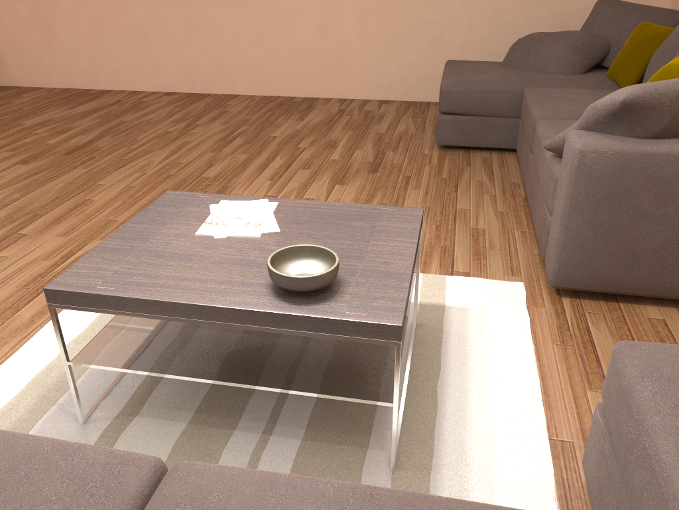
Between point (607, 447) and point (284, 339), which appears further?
point (284, 339)

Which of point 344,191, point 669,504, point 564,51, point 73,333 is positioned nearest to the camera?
point 669,504

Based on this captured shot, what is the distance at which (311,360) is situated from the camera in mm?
1951

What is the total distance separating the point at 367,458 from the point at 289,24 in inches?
221

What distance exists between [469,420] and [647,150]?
1.34m

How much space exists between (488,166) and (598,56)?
1397 millimetres

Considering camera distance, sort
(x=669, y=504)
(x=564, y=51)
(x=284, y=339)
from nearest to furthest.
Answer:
(x=669, y=504) < (x=284, y=339) < (x=564, y=51)

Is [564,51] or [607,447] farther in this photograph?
[564,51]

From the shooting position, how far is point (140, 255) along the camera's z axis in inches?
79.0

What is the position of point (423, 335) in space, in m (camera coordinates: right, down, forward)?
(0.36, 0.35, 2.53)

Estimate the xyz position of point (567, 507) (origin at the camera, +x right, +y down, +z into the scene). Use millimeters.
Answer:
(678, 751, 1751)

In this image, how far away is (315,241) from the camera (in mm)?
2096

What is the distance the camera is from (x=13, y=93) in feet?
23.3

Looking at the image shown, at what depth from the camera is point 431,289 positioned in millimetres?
2884

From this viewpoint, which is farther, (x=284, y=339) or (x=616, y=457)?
(x=284, y=339)

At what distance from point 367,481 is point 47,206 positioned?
3043mm

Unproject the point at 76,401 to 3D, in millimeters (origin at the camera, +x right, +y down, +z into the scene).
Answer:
(-901, 501, 2016)

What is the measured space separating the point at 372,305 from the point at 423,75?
524cm

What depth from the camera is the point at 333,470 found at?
1.88m

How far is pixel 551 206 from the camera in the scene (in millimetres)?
2893

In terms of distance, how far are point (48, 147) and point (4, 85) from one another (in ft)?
10.6

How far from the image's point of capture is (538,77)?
4.73 metres

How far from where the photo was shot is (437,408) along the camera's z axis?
2126 millimetres
